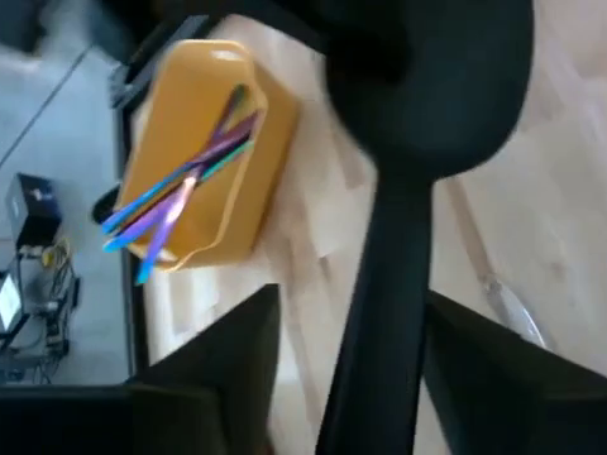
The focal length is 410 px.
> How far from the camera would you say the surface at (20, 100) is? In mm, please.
3662 mm
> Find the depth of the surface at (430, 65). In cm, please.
12 cm
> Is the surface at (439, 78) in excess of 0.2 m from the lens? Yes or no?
no
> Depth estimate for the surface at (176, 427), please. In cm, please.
4 cm
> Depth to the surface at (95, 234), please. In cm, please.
241 cm
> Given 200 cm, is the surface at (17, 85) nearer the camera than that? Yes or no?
no
